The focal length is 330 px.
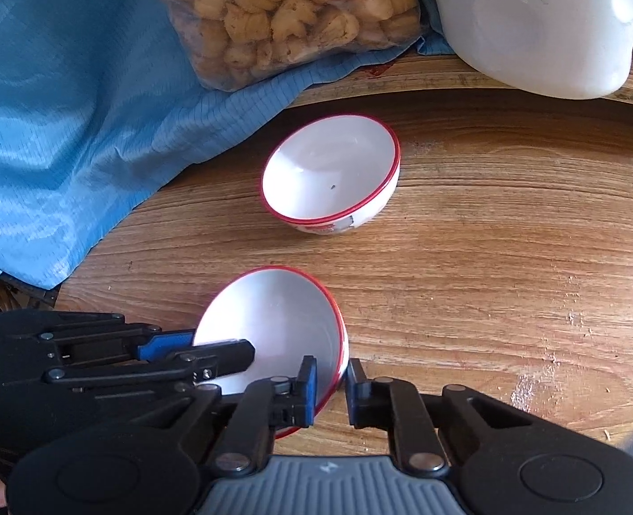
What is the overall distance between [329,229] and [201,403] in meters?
0.120

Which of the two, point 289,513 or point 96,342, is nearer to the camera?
point 289,513

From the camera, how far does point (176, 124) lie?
22.6 centimetres

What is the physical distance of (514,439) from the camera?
5.3cm

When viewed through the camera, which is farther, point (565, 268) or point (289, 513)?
point (565, 268)

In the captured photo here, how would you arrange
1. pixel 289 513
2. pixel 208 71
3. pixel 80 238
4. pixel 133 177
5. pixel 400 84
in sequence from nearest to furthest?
pixel 289 513 < pixel 400 84 < pixel 208 71 < pixel 133 177 < pixel 80 238

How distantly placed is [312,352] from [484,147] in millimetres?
170

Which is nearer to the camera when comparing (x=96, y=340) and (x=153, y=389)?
(x=153, y=389)

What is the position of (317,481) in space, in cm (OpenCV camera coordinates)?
(0.0, 3.9, 4.8)

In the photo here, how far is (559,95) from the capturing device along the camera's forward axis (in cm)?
10.9

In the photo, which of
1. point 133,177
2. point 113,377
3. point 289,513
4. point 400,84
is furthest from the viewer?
point 133,177

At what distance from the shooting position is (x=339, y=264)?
0.196m

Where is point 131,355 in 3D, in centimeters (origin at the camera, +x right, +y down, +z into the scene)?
(-9.7, 4.8, 14.8)

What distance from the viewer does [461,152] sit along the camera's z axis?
0.653 ft

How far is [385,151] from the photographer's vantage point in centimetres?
18.3

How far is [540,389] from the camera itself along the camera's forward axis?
12.1 centimetres

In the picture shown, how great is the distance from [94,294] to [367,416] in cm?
32.3

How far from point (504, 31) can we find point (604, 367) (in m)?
0.161

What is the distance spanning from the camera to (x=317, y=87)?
18.2 cm

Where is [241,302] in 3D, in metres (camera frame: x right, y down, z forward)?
(-0.038, 0.022, 0.163)

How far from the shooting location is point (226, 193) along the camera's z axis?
10.62 inches

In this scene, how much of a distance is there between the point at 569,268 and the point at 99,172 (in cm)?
42.4

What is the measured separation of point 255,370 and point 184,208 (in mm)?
189
